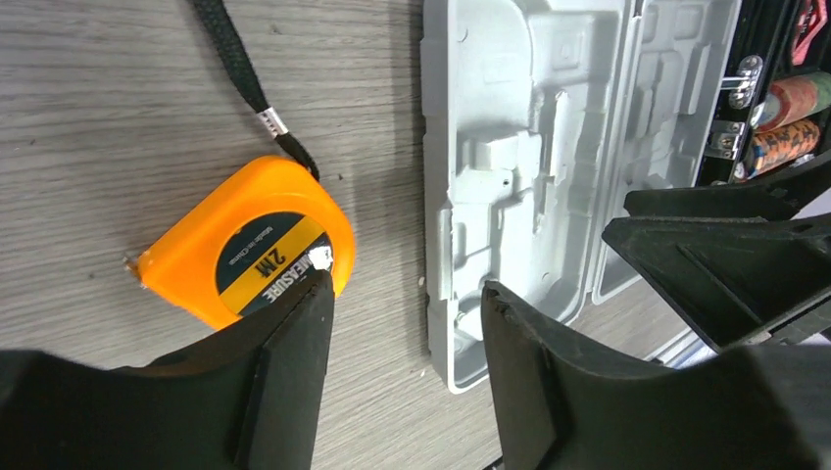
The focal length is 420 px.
To be horizontally centred in the photo, the case near [572, 85] would need to move left.
Relative to the case near [572, 85], the black strap near [243, 77] is on the left in the image.
the black strap near [243, 77] is the destination; in depth from the camera, the case near [572, 85] goes closer
